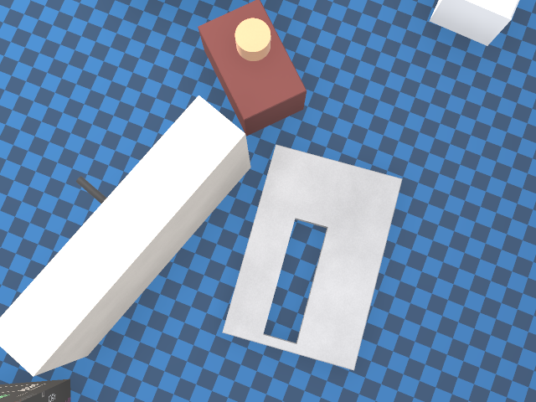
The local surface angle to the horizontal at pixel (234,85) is 0 degrees.
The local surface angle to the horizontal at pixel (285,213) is 0 degrees.
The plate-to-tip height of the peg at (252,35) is 15 millimeters.
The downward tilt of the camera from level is 82 degrees.
